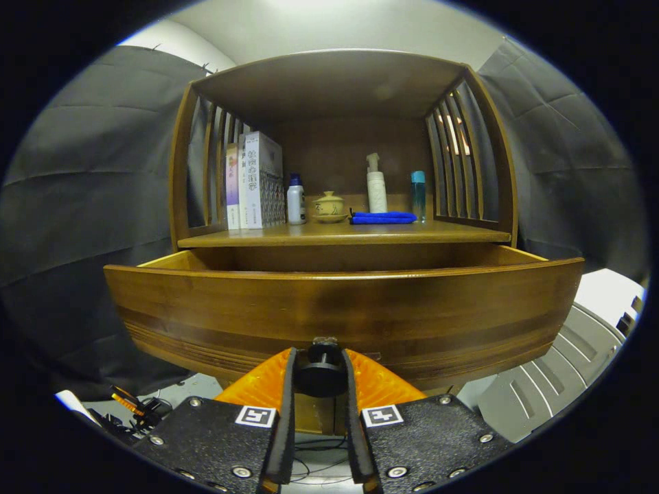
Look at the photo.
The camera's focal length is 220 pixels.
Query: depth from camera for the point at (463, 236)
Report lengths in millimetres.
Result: Around 272 millimetres
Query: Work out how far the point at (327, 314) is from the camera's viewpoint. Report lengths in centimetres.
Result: Around 14.1 centimetres
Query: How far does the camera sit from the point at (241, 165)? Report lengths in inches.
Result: Around 18.0 inches
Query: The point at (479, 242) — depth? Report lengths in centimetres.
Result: Around 31.1 centimetres
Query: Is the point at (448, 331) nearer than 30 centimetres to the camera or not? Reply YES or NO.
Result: YES
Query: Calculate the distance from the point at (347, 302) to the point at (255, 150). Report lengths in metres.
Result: Around 0.440 metres
